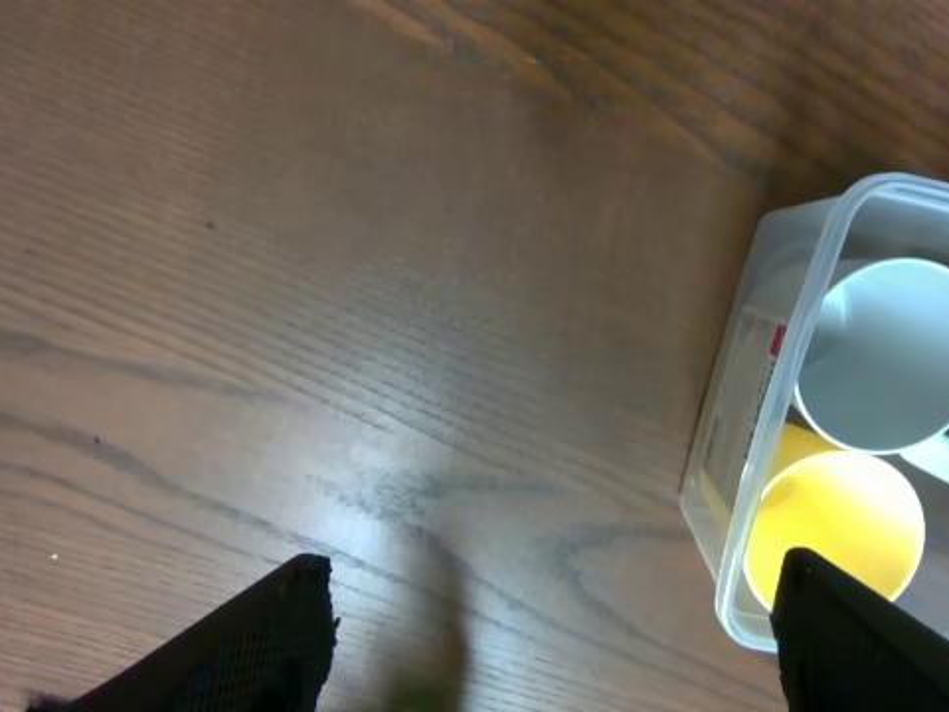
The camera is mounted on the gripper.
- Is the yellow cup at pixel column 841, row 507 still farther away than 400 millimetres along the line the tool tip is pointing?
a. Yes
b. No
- b.
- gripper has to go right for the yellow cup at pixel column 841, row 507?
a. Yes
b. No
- a.
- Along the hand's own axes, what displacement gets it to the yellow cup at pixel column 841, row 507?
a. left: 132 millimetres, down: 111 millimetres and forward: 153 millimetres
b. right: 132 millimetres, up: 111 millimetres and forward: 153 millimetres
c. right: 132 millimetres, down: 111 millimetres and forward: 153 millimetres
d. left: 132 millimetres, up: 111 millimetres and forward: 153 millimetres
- c.
